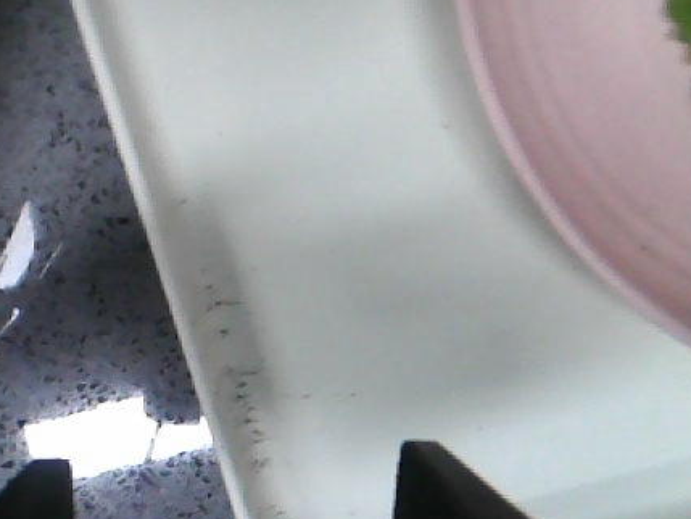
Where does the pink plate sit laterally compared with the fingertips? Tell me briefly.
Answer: Should be 3.6 inches right.
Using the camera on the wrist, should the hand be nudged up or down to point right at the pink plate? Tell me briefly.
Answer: Up in the wrist-cam view.
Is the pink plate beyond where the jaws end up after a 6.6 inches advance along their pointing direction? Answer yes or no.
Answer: no
